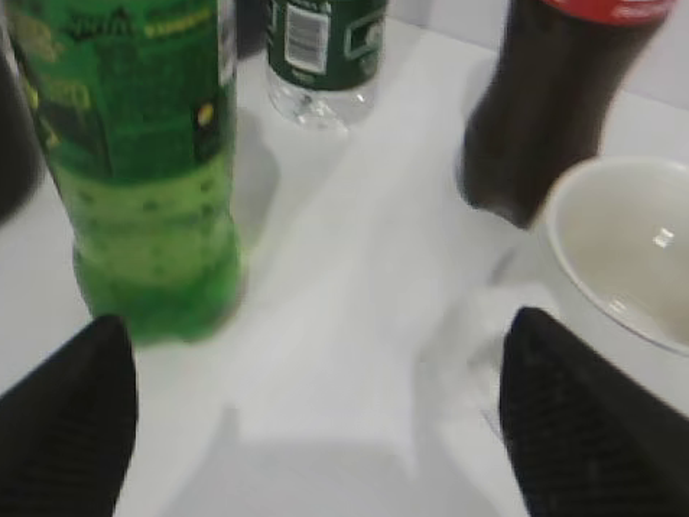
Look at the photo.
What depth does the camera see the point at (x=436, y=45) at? 44.2 centimeters.
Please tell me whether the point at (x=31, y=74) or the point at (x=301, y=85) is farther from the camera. The point at (x=301, y=85).
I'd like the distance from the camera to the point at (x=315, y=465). 24.6 centimeters.
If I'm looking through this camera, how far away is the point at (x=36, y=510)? 8.2 centimeters.
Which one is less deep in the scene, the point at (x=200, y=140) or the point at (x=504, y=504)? The point at (x=200, y=140).
